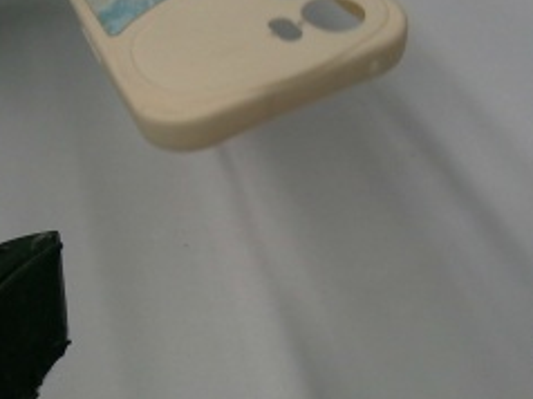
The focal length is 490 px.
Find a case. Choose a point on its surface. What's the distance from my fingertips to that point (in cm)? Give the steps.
Where the fingertips would meet: at (290, 247), depth ~ 11.2 cm
Case: at (227, 36), depth ~ 13.5 cm
Ahead = object depth - fingertip depth = 13.5 - 11.2 = 2.3 cm
Right of the fingertips ~ -1.6 cm
Down from the fingertips ~ -5.7 cm
Distance = sqrt(ahead**2 + right**2 + down**2) = sqrt(2.3**2 + (-1.6)**2 + (-5.7)**2) = 6.4 cm
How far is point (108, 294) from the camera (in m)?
0.244
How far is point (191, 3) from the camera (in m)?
0.145
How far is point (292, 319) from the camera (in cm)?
21.9
